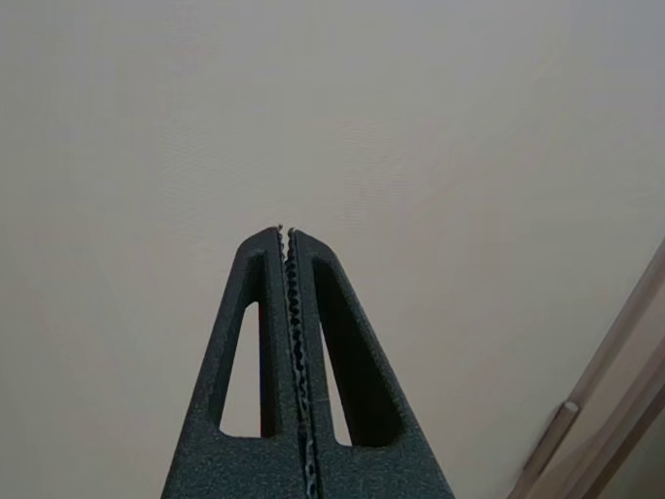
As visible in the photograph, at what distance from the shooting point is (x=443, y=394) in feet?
2.20

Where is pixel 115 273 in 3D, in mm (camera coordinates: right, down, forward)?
(-187, 20, 515)

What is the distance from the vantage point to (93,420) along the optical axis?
611 millimetres

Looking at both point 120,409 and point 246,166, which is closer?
point 246,166

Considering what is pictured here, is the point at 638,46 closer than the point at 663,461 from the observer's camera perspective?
Yes

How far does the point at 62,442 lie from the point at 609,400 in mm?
573

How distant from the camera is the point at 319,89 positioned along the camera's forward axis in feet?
1.51

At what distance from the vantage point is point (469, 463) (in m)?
0.75

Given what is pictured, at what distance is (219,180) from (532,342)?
352 millimetres

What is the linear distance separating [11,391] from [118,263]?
0.20m

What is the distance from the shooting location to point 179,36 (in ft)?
1.37

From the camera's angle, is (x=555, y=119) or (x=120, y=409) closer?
(x=555, y=119)

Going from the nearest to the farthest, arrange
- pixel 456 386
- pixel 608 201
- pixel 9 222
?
pixel 9 222
pixel 608 201
pixel 456 386

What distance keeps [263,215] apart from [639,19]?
0.29 m

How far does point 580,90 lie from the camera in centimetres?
49.7

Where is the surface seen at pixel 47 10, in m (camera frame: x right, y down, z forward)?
(-0.187, -0.158, 0.391)

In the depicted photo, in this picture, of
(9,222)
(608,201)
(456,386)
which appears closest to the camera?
(9,222)

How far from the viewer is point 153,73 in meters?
0.43

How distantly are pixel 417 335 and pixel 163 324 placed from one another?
241mm

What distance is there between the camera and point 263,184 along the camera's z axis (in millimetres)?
493

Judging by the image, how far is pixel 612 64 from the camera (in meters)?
0.49

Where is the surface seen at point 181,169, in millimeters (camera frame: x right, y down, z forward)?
(-117, -61, 473)

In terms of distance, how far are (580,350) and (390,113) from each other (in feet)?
1.10
